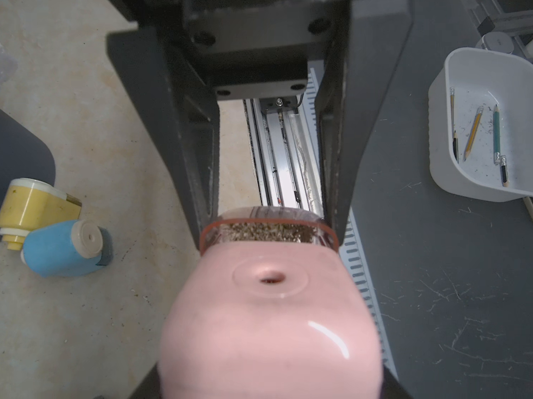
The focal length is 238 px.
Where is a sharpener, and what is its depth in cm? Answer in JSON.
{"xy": [266, 324], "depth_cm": 5.2}
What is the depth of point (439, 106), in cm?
40.1
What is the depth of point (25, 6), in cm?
47.8
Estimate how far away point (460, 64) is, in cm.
41.7
